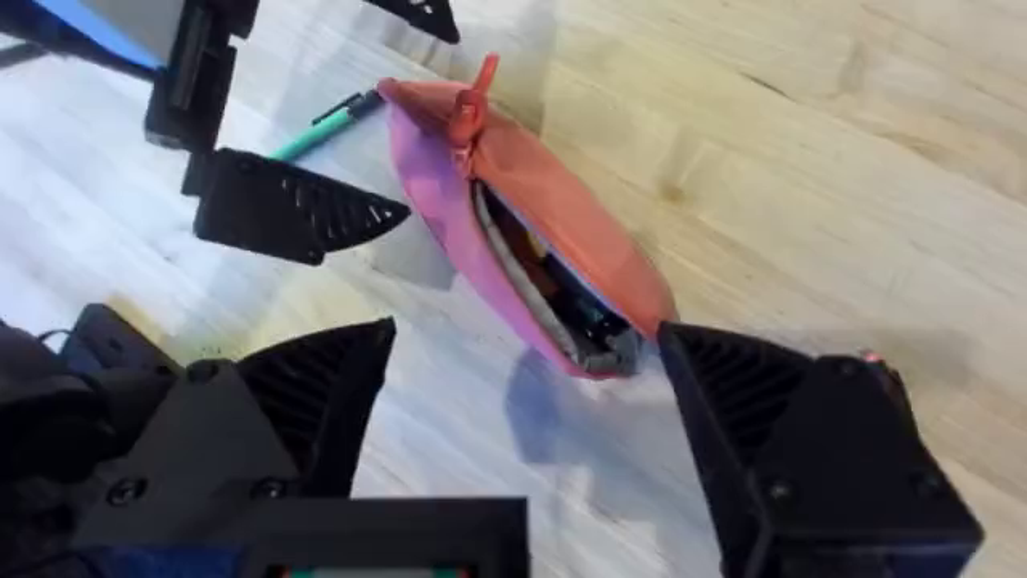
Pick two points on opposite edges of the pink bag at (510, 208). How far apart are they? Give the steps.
Physical span ≈ 20.1 cm
Endpoints: (416, 83), (633, 372)
Span in the image = √((633 − 416)² + (372 − 83)²) = 361 px
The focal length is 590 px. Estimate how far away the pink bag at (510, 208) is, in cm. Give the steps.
Depth = focal length × physical span ÷ span in the image = 590 × 20.1 ÷ 361 = 32.9 cm
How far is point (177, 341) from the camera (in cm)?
44.8
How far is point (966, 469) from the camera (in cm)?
31.2
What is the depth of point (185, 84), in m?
0.22
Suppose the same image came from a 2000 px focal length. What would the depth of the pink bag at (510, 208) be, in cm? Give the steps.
Depth = focal length × physical span ÷ span in the image = 2000 × 20.1 ÷ 361 = 111.4 cm
